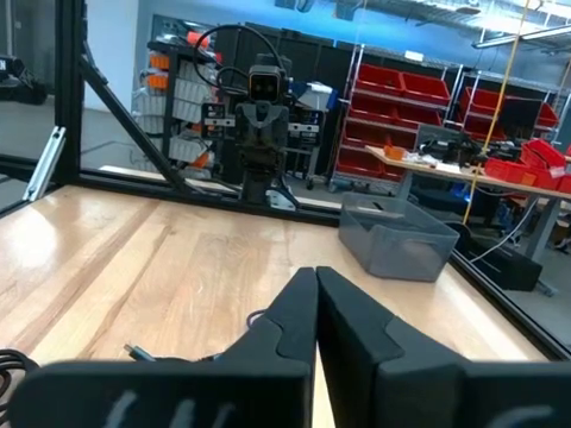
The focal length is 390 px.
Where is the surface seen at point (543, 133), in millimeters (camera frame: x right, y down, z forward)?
(2733, -852, 4151)

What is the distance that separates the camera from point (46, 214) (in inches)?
22.08

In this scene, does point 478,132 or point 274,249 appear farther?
point 478,132

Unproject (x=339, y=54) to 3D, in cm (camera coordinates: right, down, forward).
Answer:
(55.5, -165.0, 399.6)

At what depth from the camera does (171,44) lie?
2310mm

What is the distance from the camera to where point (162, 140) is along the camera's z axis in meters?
2.553

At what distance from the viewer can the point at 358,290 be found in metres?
0.089

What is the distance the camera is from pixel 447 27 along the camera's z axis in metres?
4.337

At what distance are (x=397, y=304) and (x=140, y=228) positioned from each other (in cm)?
38.5

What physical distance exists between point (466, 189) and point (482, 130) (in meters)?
1.379

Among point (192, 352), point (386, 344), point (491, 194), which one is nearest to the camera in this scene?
point (386, 344)

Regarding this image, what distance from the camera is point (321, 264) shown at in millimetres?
582

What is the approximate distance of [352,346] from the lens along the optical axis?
6.9cm

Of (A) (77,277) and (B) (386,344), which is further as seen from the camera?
(A) (77,277)

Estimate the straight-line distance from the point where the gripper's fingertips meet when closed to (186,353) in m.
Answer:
0.273

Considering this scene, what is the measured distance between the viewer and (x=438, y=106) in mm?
4095

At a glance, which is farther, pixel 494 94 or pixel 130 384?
pixel 494 94

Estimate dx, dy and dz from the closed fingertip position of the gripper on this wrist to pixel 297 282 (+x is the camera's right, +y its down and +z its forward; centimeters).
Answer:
(-0.4, -0.2, -1.5)

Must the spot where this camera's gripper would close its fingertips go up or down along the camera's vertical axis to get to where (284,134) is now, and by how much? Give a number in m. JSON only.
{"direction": "up", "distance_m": 0.134}

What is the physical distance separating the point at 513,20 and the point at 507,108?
52.44 inches

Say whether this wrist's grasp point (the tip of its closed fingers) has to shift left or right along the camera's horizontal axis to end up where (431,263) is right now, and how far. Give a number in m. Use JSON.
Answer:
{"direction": "right", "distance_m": 0.209}

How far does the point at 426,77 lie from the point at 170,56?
111.01 inches

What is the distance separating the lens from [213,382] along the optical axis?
1.39 inches

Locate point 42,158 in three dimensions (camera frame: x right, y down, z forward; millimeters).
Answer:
(-408, -93, 632)

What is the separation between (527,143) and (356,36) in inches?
93.43

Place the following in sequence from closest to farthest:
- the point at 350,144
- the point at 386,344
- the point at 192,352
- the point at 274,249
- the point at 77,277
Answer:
the point at 386,344 → the point at 192,352 → the point at 77,277 → the point at 274,249 → the point at 350,144

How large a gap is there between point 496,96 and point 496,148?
5.954 ft
